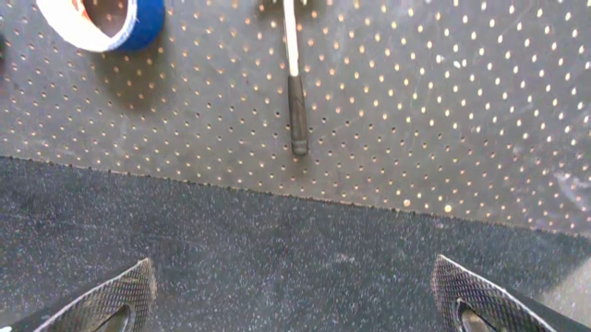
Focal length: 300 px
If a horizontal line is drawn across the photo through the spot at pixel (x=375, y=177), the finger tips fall below it.
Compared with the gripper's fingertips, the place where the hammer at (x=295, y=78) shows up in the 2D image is higher.
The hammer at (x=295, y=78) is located 246 millimetres from the end effector's fingertips.
